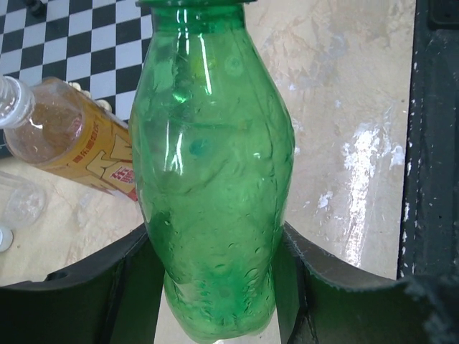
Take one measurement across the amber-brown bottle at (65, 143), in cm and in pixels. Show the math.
Real size: about 6.2 cm
Endpoints: (55, 174), (83, 94)
Size in the image = sqrt((83 - 55)^2 + (174 - 94)^2) = 85 px
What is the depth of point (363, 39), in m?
0.316
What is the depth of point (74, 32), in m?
0.373
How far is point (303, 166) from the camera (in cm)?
29.4
